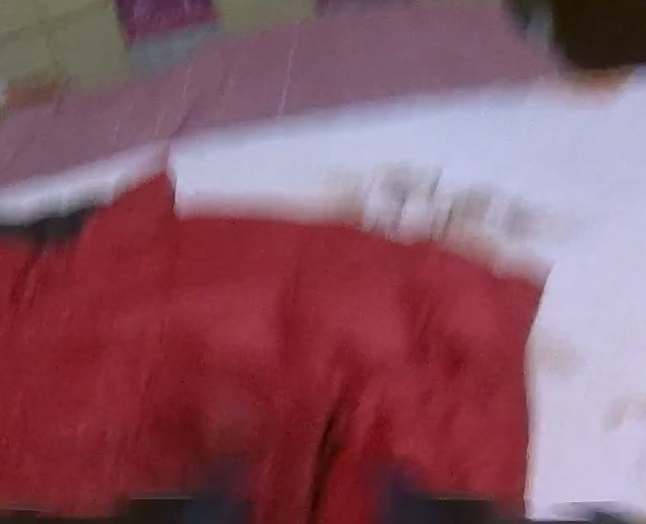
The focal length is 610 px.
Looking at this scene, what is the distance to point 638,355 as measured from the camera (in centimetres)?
24.1

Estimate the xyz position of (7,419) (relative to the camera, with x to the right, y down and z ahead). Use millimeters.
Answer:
(-149, 72, 253)

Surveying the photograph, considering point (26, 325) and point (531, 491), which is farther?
point (26, 325)

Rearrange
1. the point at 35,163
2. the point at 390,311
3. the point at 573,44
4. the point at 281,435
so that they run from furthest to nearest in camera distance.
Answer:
the point at 573,44, the point at 35,163, the point at 390,311, the point at 281,435

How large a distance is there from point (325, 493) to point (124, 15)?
2.428m

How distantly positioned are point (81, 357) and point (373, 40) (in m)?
1.529

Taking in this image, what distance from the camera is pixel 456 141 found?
1.422 feet

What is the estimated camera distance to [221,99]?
4.782 feet

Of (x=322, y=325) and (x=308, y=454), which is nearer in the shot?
(x=308, y=454)

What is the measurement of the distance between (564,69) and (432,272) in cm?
121.3

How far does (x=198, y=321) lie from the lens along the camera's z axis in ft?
0.945

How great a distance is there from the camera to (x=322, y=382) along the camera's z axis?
0.247 m

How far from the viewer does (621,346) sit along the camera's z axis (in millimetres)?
247

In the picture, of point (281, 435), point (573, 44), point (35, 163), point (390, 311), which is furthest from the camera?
point (573, 44)

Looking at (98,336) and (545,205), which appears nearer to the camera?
(98,336)

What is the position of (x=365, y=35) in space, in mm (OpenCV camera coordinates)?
(123, -659, 1674)

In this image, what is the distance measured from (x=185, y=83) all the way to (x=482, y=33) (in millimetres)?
833

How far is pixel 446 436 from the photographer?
0.210 metres

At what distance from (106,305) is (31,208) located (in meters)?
0.187

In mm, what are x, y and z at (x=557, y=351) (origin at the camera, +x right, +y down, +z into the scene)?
(105, 38, 254)

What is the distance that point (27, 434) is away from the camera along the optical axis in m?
0.243

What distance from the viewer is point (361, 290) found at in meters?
0.288

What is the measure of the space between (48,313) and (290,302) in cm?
14.0
